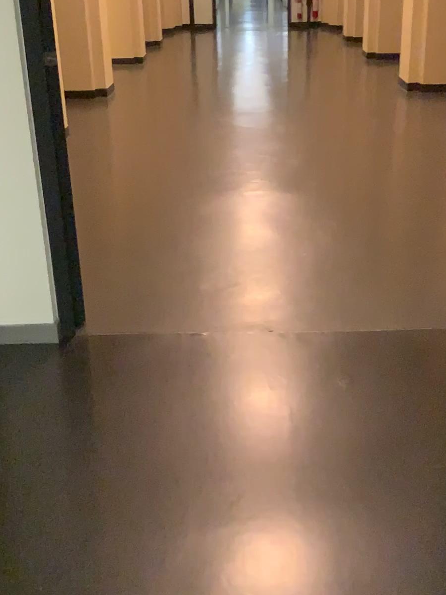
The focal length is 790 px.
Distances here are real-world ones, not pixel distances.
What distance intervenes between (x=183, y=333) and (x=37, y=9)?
4.41 ft

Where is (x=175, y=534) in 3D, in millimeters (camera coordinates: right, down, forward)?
(-124, 626, 2113)

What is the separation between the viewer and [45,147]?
9.56 feet

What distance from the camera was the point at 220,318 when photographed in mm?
3360

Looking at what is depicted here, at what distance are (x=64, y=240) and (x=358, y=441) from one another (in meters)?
1.39

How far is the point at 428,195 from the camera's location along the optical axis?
487 centimetres

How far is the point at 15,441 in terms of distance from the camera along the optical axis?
2.54 metres

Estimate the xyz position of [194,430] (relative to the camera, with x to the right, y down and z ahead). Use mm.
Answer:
(-91, 428, 2566)

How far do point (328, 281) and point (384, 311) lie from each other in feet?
1.32

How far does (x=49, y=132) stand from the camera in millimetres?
2903

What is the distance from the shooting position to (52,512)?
2212 mm

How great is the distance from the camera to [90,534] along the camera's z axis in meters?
2.12

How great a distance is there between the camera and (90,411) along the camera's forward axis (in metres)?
2.69

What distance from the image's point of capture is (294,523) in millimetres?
2133

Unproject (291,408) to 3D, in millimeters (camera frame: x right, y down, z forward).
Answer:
(232, 374, 2675)
